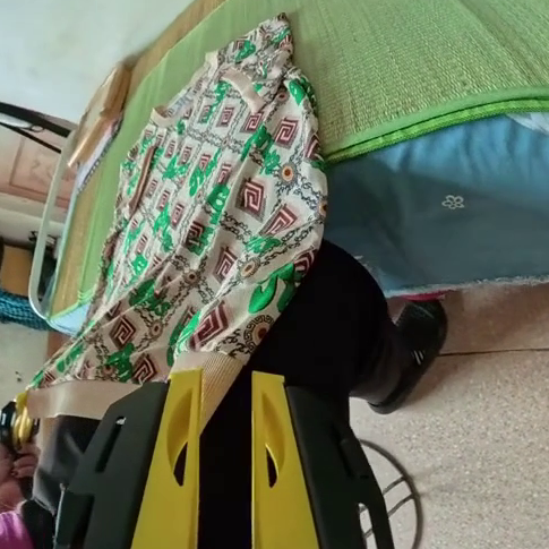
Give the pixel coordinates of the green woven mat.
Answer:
(451, 23)

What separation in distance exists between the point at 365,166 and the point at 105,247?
593 millimetres

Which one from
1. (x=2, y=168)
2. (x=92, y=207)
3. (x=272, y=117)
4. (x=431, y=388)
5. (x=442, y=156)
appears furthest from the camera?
(x=2, y=168)

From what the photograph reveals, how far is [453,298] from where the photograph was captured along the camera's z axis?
0.701 meters

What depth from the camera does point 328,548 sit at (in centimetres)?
4.9

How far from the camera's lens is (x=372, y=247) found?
0.417 metres

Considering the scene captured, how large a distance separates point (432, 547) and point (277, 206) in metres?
0.779

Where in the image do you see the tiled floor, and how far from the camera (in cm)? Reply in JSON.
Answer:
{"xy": [496, 466], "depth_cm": 50.5}

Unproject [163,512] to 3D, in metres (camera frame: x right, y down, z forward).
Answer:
(-0.024, 0.051, 0.053)

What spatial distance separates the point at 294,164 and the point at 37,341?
11.223ft

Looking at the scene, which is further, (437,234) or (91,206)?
(91,206)

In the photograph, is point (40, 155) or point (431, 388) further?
point (40, 155)

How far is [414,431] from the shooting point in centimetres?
64.7

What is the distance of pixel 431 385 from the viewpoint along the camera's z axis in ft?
2.183

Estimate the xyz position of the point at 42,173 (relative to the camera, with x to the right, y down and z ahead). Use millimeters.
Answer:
(-1466, -789, 1775)

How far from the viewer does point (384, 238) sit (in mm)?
393

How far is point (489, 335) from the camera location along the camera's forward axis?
0.622 m

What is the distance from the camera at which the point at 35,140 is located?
4.475ft

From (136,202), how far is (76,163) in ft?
2.561
